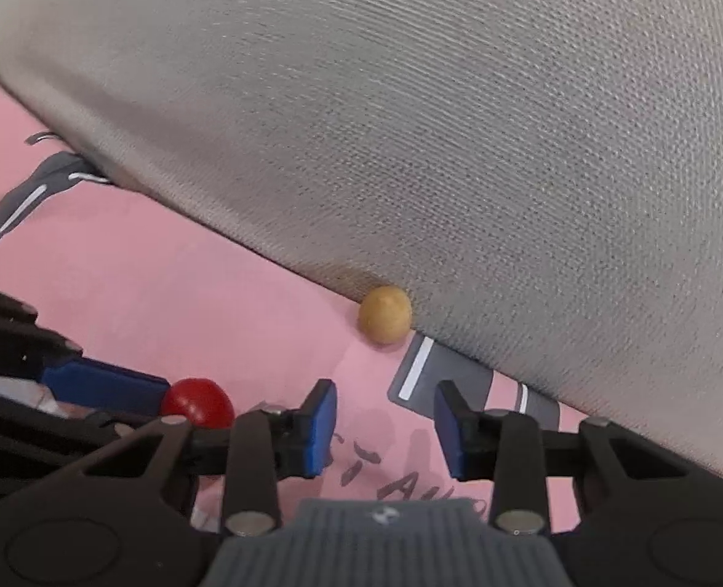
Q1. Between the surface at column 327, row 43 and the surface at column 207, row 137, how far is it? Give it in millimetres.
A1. 82 millimetres

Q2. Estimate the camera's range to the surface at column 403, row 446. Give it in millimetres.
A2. 187 millimetres

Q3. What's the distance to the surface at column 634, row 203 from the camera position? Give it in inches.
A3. 6.1 inches

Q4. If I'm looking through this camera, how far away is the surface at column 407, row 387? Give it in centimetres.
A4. 20.6 centimetres

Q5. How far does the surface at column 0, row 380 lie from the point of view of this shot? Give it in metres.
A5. 0.163 metres

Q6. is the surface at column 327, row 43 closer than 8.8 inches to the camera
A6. Yes

